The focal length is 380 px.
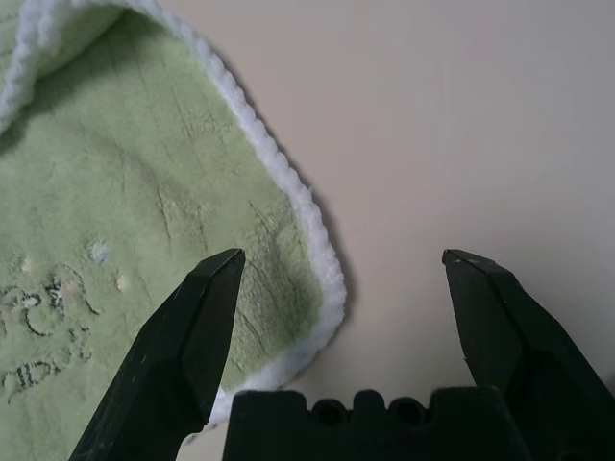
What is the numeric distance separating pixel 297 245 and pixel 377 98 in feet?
0.276

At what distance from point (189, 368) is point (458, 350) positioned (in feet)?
0.380

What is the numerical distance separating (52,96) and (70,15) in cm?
4.4

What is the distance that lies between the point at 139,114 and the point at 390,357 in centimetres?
17.1

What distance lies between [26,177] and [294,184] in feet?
0.461

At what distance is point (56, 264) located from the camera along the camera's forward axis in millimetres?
180

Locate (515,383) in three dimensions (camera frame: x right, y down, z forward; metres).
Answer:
(0.046, 0.033, 0.080)

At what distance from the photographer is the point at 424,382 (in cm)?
15.2

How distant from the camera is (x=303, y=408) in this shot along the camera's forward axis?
6.5 centimetres

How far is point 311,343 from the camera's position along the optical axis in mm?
159

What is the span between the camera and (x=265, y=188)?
179 millimetres

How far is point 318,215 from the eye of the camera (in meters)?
0.173

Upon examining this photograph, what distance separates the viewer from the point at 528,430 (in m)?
0.079

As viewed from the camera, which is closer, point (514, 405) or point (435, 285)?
point (514, 405)

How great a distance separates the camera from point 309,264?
0.169 metres

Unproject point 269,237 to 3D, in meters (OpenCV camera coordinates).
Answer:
(-0.014, 0.003, 0.173)

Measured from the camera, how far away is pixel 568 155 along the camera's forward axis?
0.561 ft

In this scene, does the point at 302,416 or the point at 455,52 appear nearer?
the point at 302,416

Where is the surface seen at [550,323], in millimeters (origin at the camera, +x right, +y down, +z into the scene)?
(55, 20, 83)

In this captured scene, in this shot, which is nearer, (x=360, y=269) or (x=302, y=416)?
(x=302, y=416)
